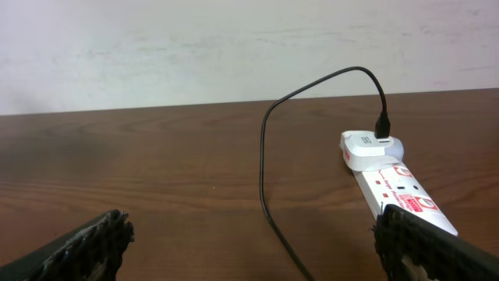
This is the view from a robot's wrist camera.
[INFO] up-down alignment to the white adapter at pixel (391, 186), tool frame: Down by 4 inches
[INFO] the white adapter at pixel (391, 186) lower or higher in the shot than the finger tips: Higher
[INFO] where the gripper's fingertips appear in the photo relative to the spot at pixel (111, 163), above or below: Below
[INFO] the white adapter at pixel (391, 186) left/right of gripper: Right
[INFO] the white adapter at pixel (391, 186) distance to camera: 12 inches
